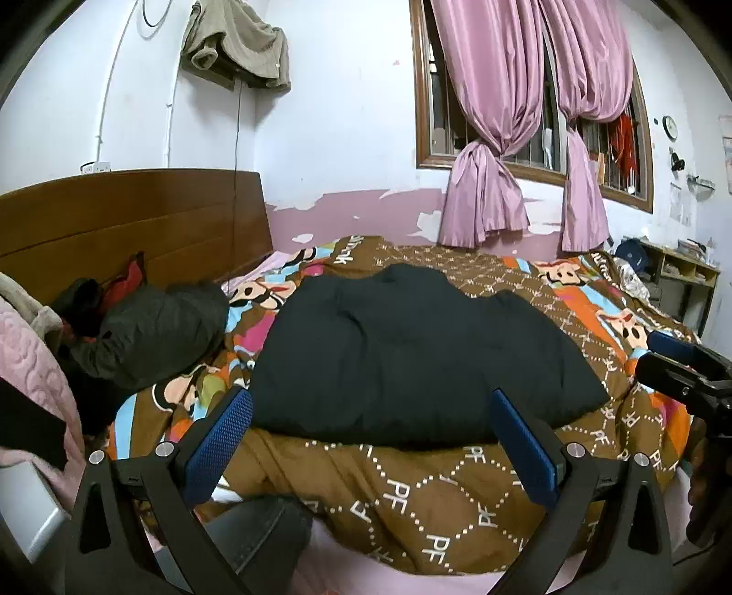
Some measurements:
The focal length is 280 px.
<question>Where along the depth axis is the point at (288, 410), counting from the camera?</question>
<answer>roughly 25.0 centimeters</answer>
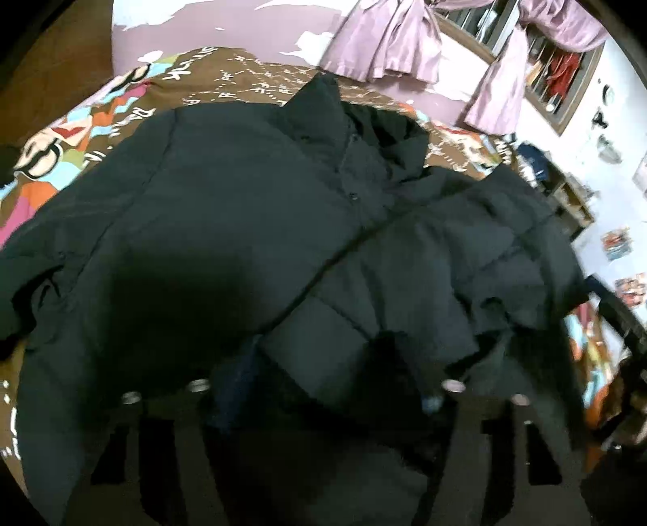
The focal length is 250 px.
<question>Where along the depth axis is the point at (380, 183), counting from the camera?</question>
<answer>roughly 29.2 centimeters</answer>
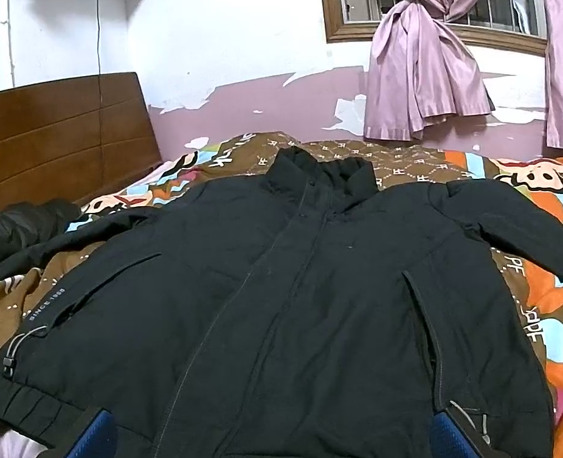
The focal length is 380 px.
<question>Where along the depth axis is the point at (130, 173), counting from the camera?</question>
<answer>roughly 148.2 centimeters</answer>
